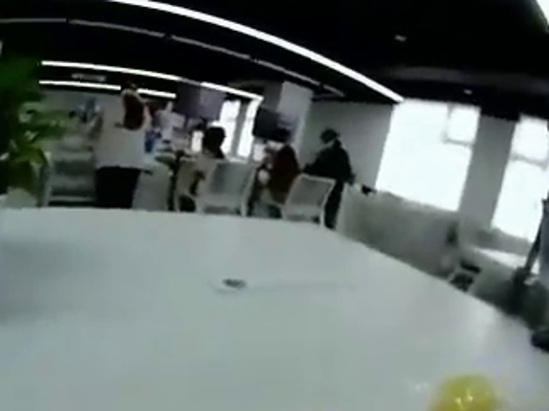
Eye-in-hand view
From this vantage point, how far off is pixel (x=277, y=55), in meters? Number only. 5.528
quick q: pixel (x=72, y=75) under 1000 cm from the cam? Yes.
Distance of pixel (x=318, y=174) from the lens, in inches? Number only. 149.2
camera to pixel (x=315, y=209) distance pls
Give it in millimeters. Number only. 3381
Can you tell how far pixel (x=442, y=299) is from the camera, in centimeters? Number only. 80.2
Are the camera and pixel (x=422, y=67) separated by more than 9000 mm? No.
